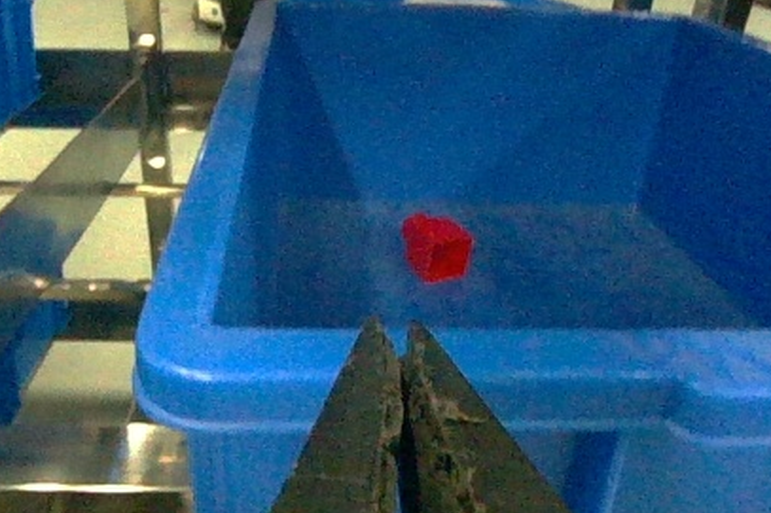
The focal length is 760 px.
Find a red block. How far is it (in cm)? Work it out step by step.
Location: (436, 245)
Endpoints: (404, 247), (472, 247)
Size in the image = 472 − 404 = 68 px
Real size ≈ 5.0 cm
Distance from the camera = focal length × real size ÷ size in the image = 760 × 5.0 ÷ 68 = 55.9 cm
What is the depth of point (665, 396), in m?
0.155
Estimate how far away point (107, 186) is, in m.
0.788
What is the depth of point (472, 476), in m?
0.070
